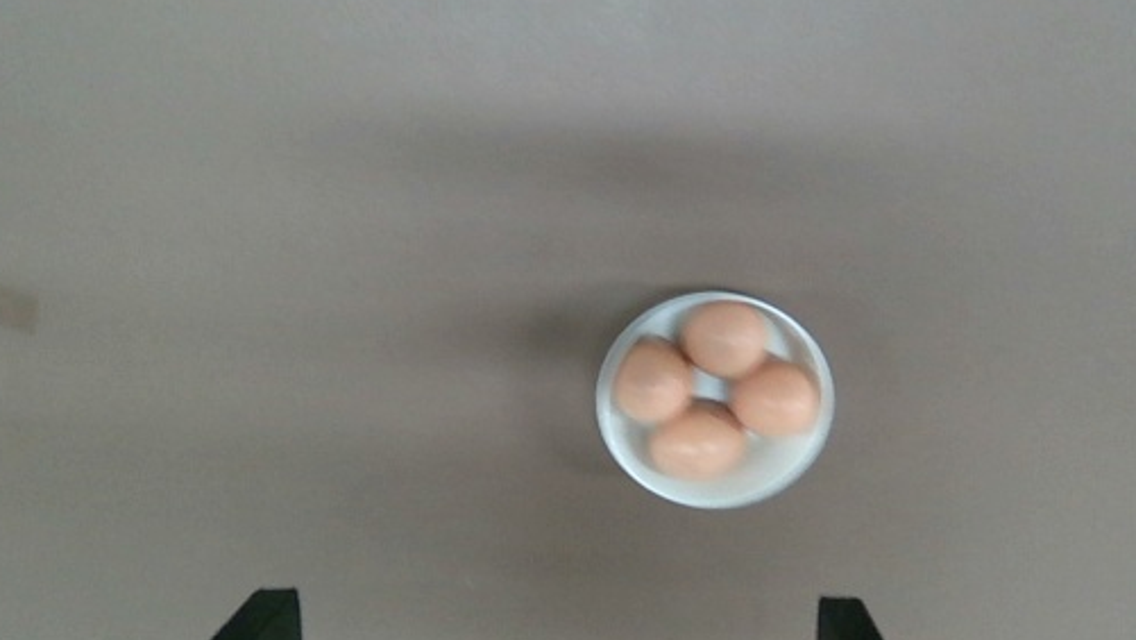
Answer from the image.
- the egg at (726, 334) width (real): 44 millimeters
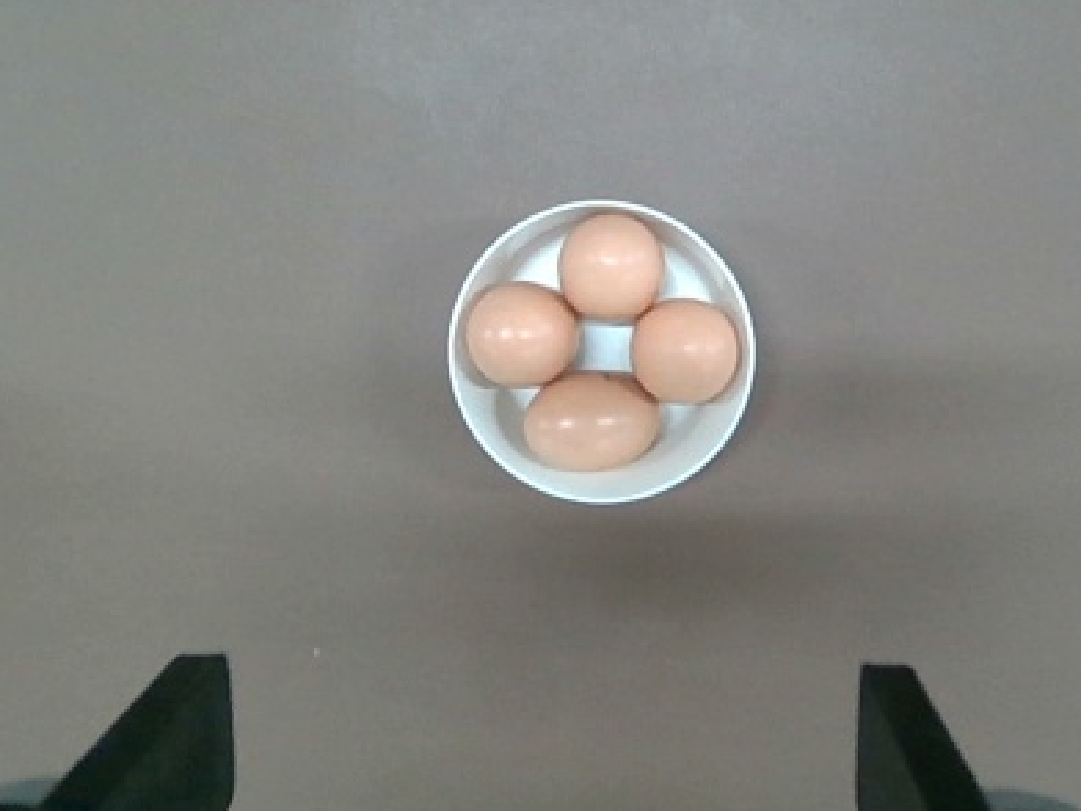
- the bowl width (real): 120 millimeters
